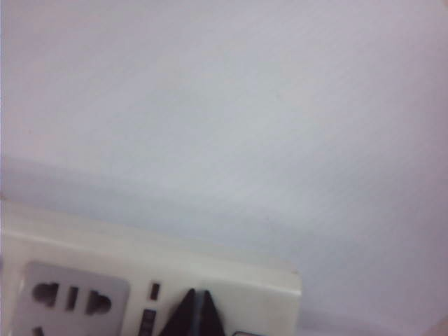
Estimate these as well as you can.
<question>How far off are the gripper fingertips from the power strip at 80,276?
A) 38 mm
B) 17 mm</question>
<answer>A) 38 mm</answer>
